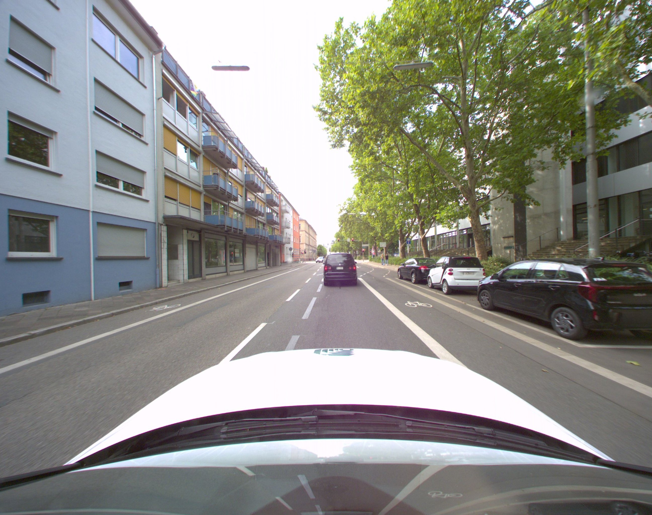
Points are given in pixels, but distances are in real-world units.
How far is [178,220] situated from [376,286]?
37.1 ft

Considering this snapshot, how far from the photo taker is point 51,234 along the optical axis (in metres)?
8.24

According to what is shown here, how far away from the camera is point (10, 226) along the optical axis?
6.89 metres

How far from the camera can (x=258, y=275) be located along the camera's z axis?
21.7m

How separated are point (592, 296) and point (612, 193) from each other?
22.5 metres

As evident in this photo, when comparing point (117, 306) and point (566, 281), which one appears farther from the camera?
point (117, 306)

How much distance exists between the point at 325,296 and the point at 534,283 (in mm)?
6166

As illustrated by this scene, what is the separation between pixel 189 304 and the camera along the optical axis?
8668 millimetres

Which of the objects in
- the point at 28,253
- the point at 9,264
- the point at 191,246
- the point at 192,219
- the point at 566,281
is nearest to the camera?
the point at 566,281

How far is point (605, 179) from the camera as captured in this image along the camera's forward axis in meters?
18.9

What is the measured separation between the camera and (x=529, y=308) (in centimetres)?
531

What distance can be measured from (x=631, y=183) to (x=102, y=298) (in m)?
31.8

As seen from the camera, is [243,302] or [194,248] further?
[194,248]

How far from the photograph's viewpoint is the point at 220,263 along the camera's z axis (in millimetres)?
20836

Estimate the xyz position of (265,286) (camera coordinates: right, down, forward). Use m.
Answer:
(-3.61, 1.64, 13.56)

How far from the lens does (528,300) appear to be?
5.40 meters

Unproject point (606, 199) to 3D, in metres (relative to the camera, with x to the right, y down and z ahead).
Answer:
(23.50, -4.75, 20.77)

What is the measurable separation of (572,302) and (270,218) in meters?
32.0

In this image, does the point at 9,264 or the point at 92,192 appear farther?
the point at 92,192

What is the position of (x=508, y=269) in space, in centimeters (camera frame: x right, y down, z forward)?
(463, 36, 633)

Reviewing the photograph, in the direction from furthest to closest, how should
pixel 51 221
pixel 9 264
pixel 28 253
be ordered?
1. pixel 51 221
2. pixel 28 253
3. pixel 9 264

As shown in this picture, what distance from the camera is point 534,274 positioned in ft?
18.0

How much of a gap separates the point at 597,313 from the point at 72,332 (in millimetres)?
10689
